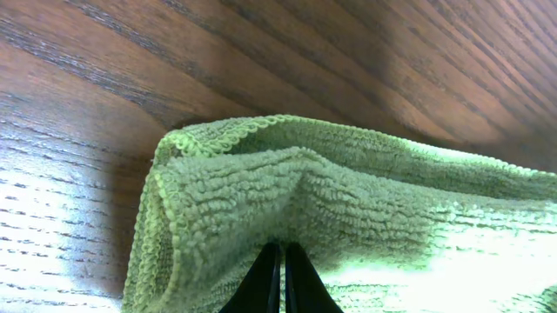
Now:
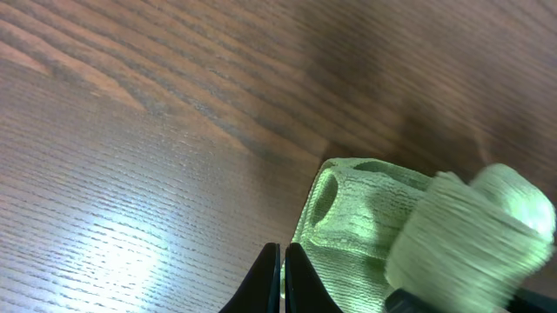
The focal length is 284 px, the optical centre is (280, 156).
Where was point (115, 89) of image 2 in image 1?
out of view
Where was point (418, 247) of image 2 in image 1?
out of view
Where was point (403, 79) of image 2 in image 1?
out of view
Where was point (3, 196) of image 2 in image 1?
out of view
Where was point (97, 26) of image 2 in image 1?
out of view
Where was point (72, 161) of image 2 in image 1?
out of view
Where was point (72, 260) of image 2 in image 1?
out of view
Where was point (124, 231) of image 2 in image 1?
out of view
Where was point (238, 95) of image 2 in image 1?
out of view
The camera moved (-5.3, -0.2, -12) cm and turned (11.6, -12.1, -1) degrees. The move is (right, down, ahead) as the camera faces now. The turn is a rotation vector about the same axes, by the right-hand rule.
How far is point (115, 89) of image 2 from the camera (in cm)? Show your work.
In image 1: out of view, so can't triangulate
Depth by eye ≈ 18.2 cm
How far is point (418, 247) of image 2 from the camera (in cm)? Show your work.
In image 1: out of view, so can't triangulate
Depth by eye ≈ 13.6 cm
